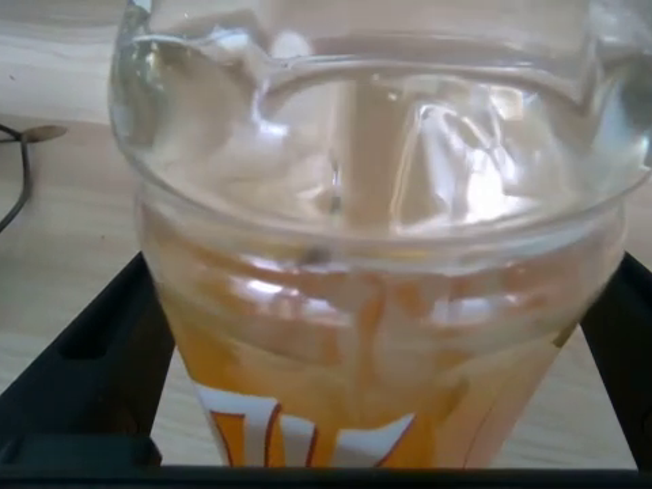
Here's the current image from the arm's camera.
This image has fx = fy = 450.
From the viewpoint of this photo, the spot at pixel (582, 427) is 20.1 centimetres away.
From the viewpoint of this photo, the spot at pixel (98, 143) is 46.4 centimetres away.
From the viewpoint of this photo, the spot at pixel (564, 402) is 21.1 centimetres away.
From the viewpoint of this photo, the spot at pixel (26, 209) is 36.4 centimetres away.
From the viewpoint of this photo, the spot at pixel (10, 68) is 49.9 centimetres away.
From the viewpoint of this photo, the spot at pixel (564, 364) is 22.8 centimetres away.
